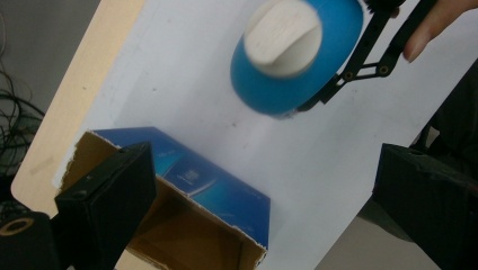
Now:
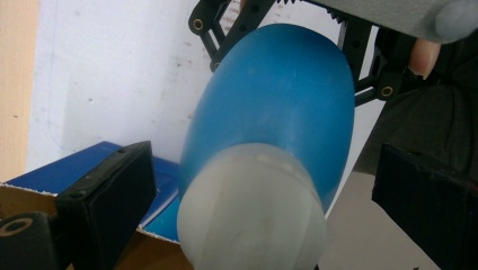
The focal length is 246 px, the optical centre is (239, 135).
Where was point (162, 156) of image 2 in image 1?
[199, 153]
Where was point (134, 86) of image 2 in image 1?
[195, 87]
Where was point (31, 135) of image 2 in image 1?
[92, 106]
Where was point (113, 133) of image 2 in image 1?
[163, 121]
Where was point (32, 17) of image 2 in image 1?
[131, 15]
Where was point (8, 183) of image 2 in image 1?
[94, 131]
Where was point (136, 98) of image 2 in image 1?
[193, 97]
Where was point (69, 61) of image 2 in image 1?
[148, 54]
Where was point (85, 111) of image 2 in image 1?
[146, 98]
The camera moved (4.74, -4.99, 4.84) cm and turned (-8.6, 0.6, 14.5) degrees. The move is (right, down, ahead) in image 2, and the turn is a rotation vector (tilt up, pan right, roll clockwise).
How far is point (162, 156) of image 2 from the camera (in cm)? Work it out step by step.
Match in image 1: (199, 153)
Lens distortion: small
Without the rotation = (199, 153) rotated by (8.6, -0.6, -14.5) degrees = (198, 126)
Parallax in x = 198 - 162 = 36 px
Pixels from centre = 198 - 239 = -41 px
Depth = (focal length · move right - pixels from centre · move ahead) / parallax = (246 · 4.74 - (-41) · 4.84) / 36 = (1166.04 - (-198.44)) / 36 = 1364.48 / 36 = 37.9 cm
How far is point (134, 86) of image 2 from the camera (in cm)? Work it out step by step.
Match in image 1: (195, 87)
Lens distortion: small
Without the rotation = (195, 87) rotated by (8.6, -0.6, -14.5) degrees = (175, 61)
Parallax in x = 175 - 134 = 41 px
Pixels from centre = 175 - 239 = -64 px
Depth = (focal length · move right - pixels from centre · move ahead) / parallax = (246 · 4.74 - (-64) · 4.84) / 41 = (1166.04 - (-309.76)) / 41 = 1475.8 / 41 = 36.0 cm
